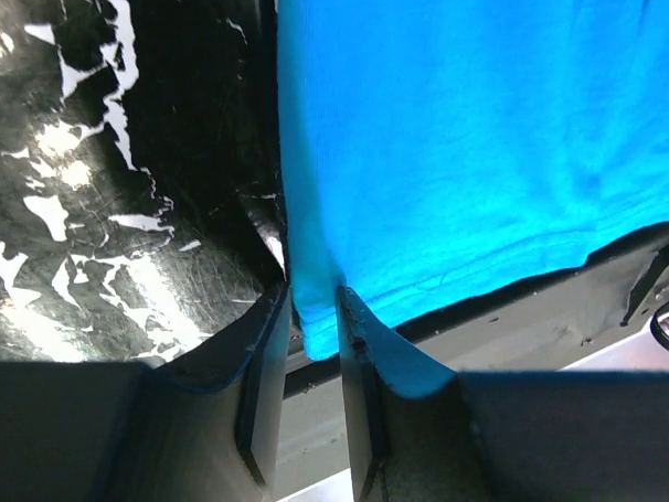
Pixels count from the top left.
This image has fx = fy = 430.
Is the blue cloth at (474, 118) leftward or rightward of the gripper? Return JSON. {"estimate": "right"}
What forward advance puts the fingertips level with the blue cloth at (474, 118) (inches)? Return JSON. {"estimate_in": 1.0}
